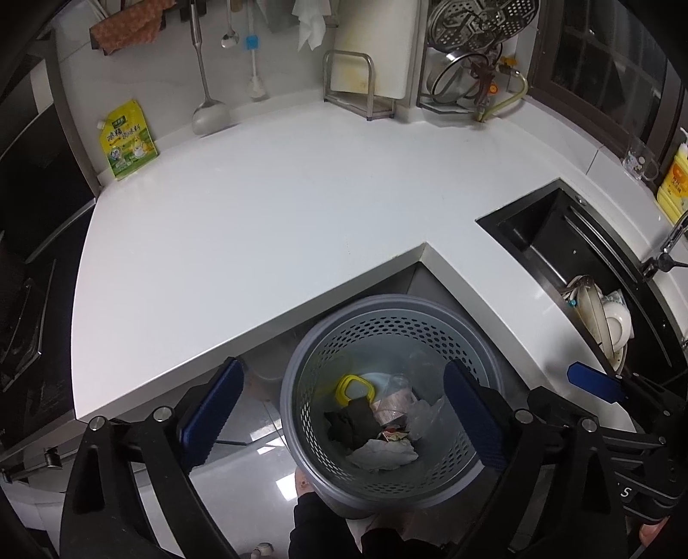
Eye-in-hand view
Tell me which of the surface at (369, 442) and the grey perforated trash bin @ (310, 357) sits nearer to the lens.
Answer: It's the grey perforated trash bin @ (310, 357).
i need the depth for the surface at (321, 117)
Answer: 0.540 m from the camera.
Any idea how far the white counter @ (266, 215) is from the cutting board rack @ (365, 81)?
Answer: approx 0.429 m
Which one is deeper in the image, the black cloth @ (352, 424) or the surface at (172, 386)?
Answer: the black cloth @ (352, 424)
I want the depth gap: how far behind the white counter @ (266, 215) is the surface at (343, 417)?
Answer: Depth difference is 0.110 m.
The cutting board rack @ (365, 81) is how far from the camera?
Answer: About 0.465 m.
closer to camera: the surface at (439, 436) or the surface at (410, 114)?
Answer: I'd say the surface at (439, 436).
